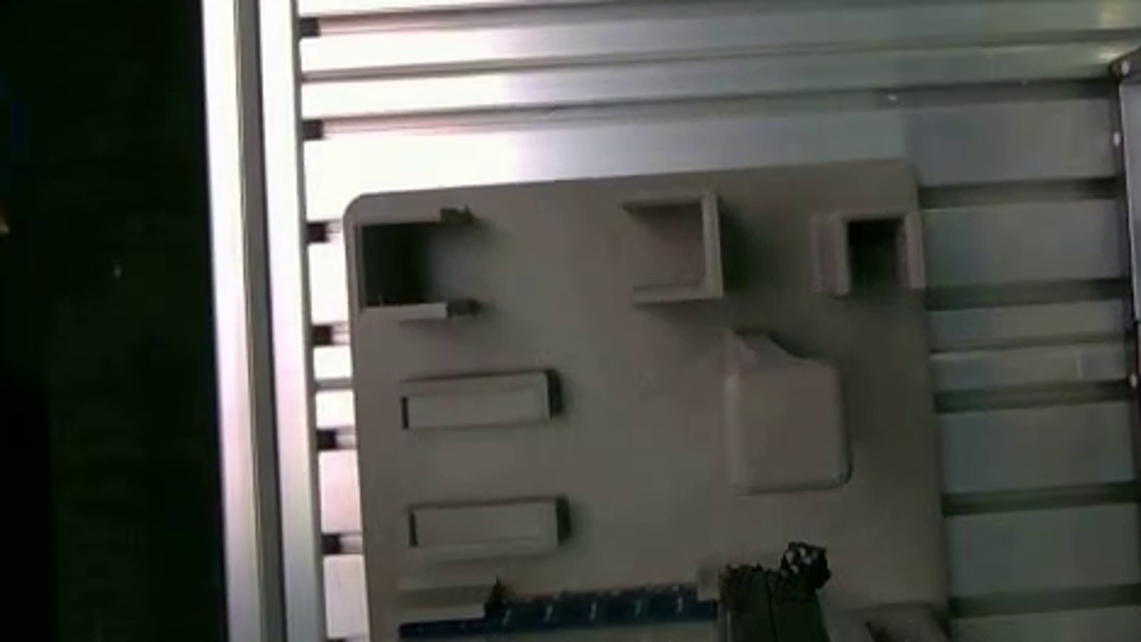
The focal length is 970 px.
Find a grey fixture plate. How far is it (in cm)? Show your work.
Pixel: (641, 368)
Endpoints: (359, 466), (937, 429)
Apparent size = √((937 - 359)² + (466 - 429)²) = 579 px
Actual size ≈ 21.8 cm
Distance = focal length · actual size / apparent size = 970 · 21.8 / 579 = 36.5 cm
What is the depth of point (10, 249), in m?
1.185
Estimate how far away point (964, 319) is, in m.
0.374
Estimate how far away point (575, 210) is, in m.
0.365
